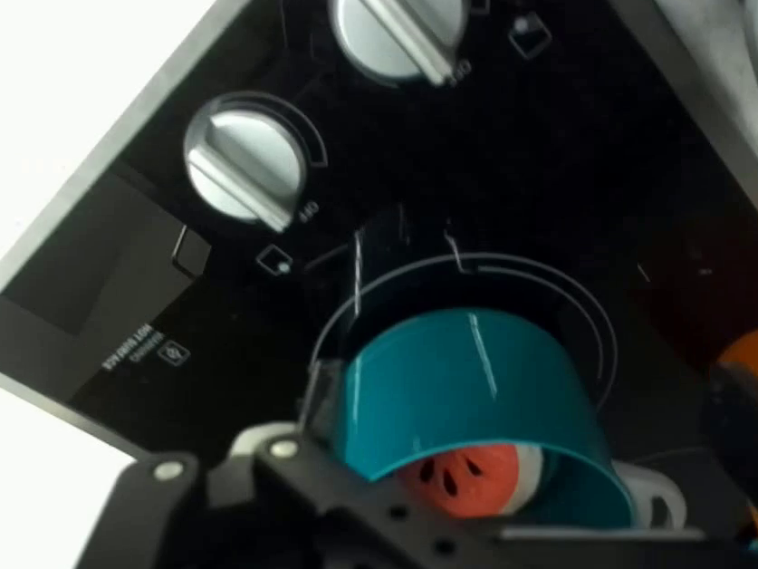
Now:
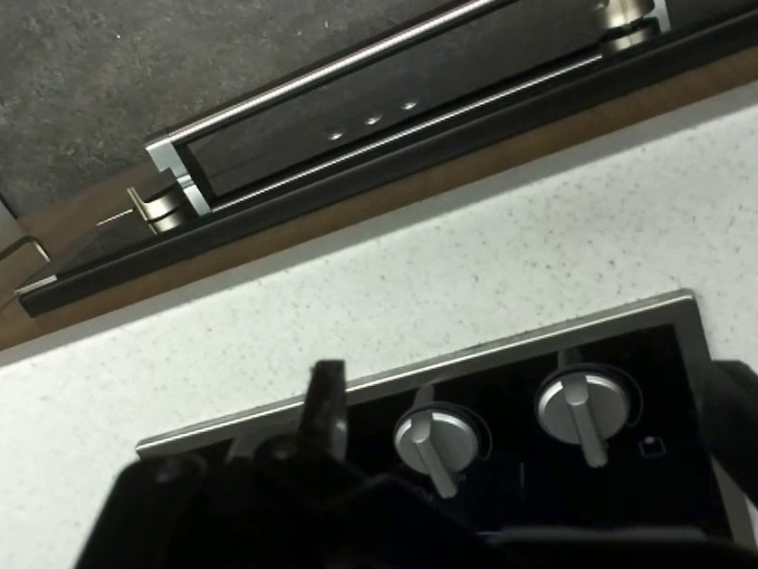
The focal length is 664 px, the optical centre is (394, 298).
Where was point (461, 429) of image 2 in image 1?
[262, 127]
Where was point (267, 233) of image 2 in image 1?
hidden
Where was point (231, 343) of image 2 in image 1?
out of view
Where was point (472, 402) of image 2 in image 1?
[261, 84]
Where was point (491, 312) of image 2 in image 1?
out of view
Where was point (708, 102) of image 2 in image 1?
out of view
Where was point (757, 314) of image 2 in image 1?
out of view
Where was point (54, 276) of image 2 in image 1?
out of view
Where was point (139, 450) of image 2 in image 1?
out of view
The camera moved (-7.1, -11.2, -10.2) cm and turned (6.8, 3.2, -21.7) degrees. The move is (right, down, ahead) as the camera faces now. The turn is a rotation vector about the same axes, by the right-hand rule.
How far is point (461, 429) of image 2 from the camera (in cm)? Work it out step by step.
Same point in image 1: (262, 127)
Lens distortion: small
Corrected for the turn = (262, 127) rotated by (-6.8, -3.2, 21.7) degrees = (285, 163)
Shift in y = 163 - 429 = -266 px
Pixels from centre = 163 - 298 = -135 px
Depth = (focal length * move down - pixels from centre * move ahead) / shift = (664 * (-11.2) - (-135) * (-10.2)) / (-266) = (-7436.8 - 1377) / (-266) = -8813.8 / (-266) = 33.1 cm
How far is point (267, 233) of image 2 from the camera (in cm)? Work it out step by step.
Same point in image 1: hidden, so can't triangulate
Depth: about 46.1 cm
